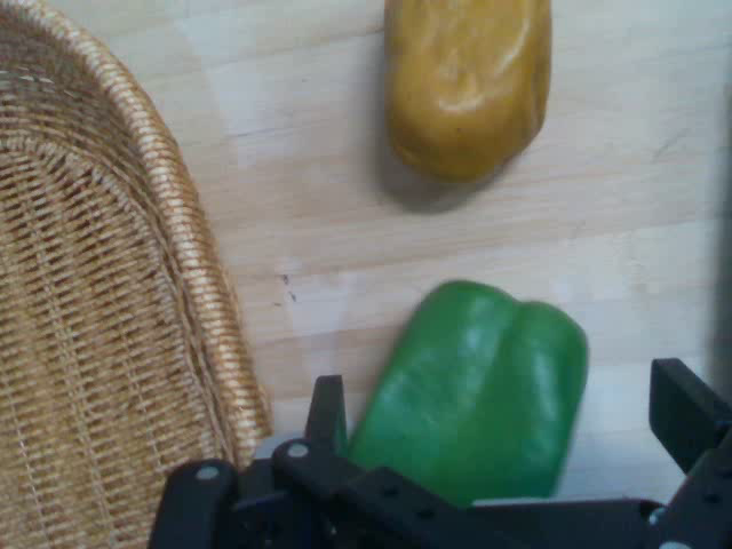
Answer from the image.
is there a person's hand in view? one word No
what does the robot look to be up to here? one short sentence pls It seems to be reaching for the green pepper to pick it up.
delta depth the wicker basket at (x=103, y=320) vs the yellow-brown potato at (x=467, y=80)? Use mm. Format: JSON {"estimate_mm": 73}
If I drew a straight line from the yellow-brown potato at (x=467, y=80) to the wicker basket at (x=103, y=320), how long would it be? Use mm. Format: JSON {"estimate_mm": 182}
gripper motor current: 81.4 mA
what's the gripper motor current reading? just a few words 81.4 mA
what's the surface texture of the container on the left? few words woven, like wicker
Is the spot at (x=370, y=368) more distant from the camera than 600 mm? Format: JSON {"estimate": false}
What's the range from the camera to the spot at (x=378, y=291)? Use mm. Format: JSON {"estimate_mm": 281}
